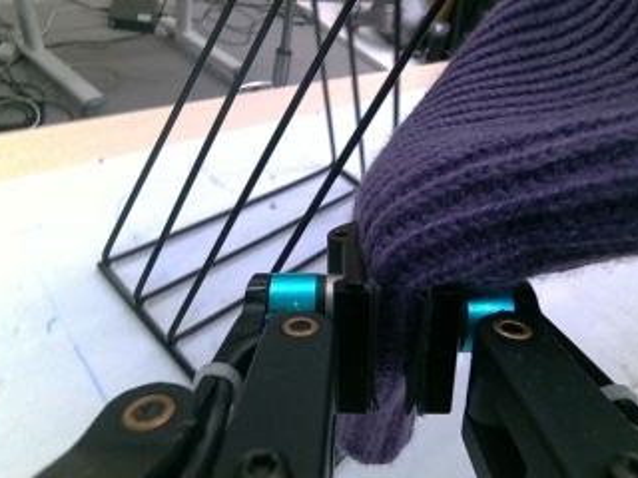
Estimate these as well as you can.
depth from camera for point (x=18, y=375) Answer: 197 mm
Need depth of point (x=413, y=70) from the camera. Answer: 594 mm
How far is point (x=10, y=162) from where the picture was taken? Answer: 307 mm
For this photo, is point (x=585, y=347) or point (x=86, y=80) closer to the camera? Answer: point (x=585, y=347)
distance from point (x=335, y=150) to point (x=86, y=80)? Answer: 1588 mm
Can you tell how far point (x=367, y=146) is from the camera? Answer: 394 mm
